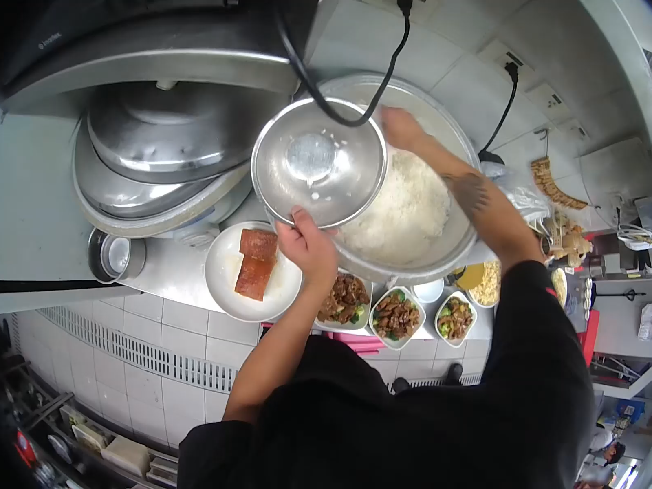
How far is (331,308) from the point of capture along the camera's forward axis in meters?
0.587

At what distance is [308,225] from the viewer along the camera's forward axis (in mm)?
328

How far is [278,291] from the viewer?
2.005ft

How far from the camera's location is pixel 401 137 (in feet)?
1.390

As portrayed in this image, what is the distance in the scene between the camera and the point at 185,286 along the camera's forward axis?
0.588 metres

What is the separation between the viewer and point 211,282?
53.4cm

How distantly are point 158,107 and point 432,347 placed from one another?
180.6 centimetres

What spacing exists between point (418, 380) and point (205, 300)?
5.011 feet

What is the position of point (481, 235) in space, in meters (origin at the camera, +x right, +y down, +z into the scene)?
(0.229, -0.015, 0.322)

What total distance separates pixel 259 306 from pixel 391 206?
1.292 feet

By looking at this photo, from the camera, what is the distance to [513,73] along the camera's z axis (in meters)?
0.306

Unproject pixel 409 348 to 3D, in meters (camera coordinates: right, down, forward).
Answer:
(0.538, 0.679, 1.485)

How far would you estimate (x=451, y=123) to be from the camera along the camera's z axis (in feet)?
1.605

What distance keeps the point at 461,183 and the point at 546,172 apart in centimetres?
59.7

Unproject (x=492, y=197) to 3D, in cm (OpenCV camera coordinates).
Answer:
(23.2, -6.8, 29.4)

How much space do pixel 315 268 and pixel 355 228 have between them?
0.172 metres

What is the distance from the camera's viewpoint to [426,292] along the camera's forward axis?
0.645m
